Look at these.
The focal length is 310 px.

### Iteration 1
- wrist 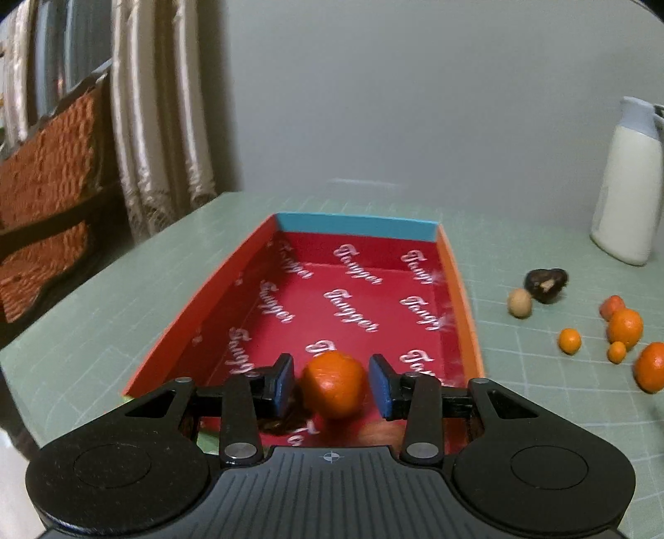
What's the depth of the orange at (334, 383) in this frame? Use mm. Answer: Roughly 157 millimetres.
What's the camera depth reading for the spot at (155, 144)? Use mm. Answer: Roughly 512 millimetres.

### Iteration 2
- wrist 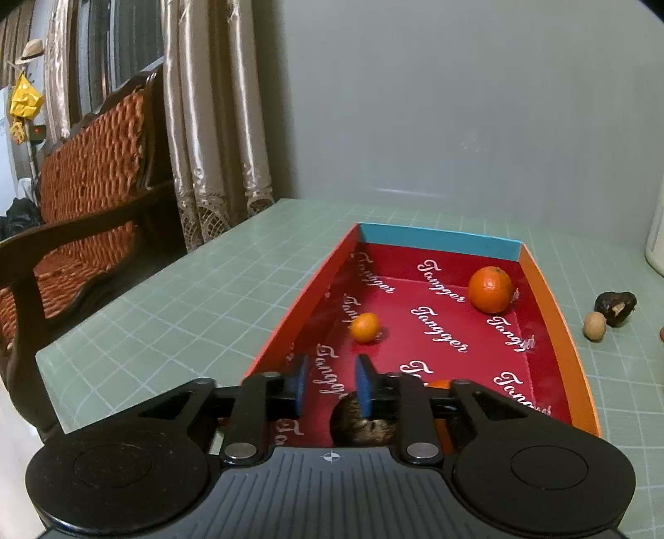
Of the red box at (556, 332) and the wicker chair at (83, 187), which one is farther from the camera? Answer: The wicker chair.

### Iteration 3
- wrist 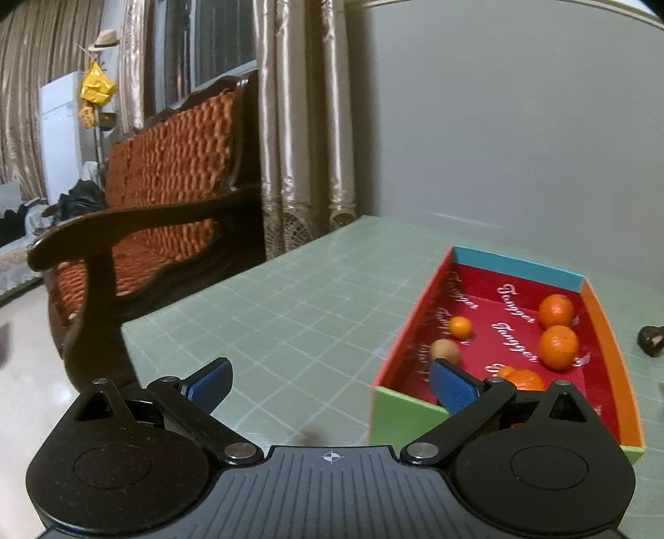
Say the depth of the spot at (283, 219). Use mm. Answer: Roughly 677 millimetres.
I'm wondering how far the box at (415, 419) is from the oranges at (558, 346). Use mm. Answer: Roughly 164 millimetres.
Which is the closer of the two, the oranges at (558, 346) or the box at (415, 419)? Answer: The box.
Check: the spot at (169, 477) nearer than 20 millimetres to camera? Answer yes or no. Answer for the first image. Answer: No.
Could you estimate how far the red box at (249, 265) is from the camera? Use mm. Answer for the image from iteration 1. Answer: Roughly 261 millimetres.
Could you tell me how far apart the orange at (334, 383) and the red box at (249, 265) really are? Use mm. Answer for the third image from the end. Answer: Roughly 143 millimetres.
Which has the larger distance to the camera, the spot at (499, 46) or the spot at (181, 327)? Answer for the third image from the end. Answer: The spot at (499, 46).
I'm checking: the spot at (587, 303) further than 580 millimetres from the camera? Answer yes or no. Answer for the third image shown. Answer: No.
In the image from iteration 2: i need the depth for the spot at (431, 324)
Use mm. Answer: Roughly 249 millimetres.
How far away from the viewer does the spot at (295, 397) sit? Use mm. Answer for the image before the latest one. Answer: Roughly 93 millimetres.
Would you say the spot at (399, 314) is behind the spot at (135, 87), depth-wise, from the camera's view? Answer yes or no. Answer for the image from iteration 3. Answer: No.
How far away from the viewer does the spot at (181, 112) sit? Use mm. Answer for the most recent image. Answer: Roughly 901 millimetres.
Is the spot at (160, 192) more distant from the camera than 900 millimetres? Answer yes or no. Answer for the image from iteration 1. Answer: No.
